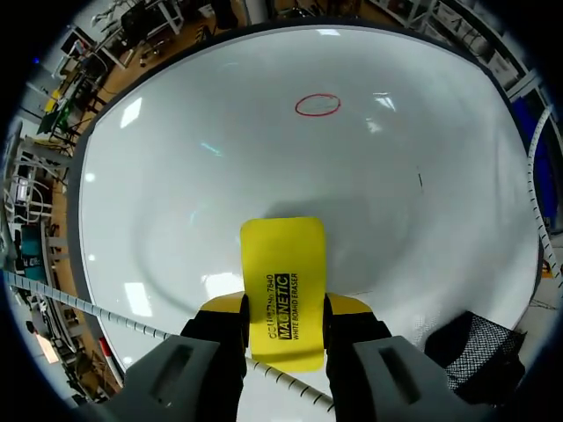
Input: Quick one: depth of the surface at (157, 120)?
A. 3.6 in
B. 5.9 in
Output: B
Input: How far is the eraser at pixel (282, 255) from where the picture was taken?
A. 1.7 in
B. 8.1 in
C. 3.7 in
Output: C
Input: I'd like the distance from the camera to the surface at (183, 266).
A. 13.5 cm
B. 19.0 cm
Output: A
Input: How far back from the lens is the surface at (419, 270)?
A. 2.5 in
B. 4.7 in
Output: B
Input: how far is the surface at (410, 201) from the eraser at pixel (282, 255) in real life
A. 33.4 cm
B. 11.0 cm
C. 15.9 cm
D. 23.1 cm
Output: B
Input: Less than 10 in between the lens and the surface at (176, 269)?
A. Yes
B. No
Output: A
